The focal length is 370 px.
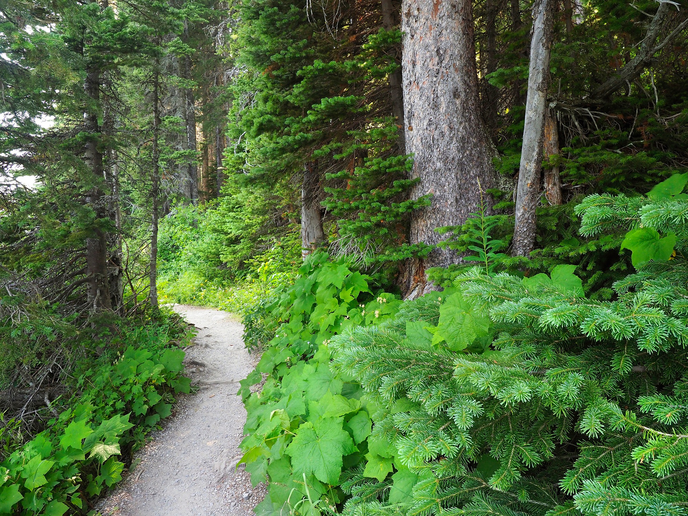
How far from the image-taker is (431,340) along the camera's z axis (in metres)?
2.20

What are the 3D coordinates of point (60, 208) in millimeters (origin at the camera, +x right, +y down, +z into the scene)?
(-3845, -675, 4996)

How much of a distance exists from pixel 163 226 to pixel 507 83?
16291mm

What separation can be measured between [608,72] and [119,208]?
25.3 feet

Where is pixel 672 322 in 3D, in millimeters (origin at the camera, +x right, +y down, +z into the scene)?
(981, 194, 1101)

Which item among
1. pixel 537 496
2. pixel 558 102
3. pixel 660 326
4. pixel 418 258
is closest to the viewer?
pixel 660 326

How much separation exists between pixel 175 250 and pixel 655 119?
17.9 meters

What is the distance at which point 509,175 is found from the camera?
13.8ft

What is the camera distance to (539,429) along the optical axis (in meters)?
1.36

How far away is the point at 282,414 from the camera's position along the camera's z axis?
9.41ft

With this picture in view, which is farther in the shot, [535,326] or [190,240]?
[190,240]

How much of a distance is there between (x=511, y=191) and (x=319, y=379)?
285 centimetres

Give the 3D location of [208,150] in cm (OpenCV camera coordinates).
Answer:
(-816, -647, 2214)

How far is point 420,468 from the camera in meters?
1.47

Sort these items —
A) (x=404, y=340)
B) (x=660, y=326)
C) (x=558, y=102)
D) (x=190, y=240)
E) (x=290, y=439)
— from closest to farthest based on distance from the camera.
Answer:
(x=660, y=326)
(x=404, y=340)
(x=290, y=439)
(x=558, y=102)
(x=190, y=240)

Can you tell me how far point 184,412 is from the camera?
5.27m

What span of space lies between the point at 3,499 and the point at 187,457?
161 centimetres

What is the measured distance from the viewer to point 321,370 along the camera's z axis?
3043 mm

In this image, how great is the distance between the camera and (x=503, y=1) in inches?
204

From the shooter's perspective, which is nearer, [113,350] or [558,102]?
[558,102]

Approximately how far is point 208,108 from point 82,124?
1151 centimetres

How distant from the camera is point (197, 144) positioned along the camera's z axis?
2002 centimetres

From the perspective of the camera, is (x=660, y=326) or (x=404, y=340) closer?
(x=660, y=326)
